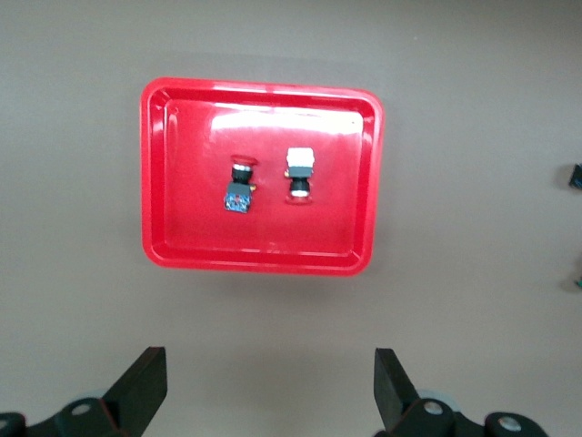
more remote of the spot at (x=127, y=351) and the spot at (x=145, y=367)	spot at (x=127, y=351)
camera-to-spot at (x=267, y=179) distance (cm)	52
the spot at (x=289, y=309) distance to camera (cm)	55
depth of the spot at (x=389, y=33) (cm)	49
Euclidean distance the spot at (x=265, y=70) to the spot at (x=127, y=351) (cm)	48
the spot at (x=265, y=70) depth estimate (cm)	49
